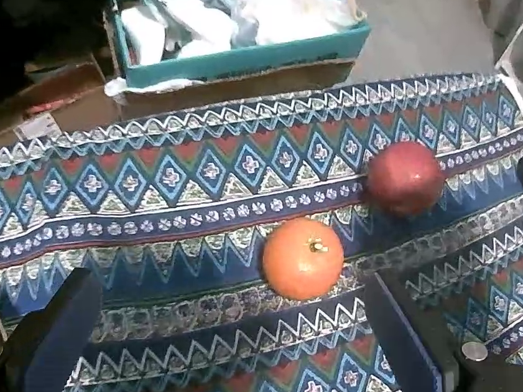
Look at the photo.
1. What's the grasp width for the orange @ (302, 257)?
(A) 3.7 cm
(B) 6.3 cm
B
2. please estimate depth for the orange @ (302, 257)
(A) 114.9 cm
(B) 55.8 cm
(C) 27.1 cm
C
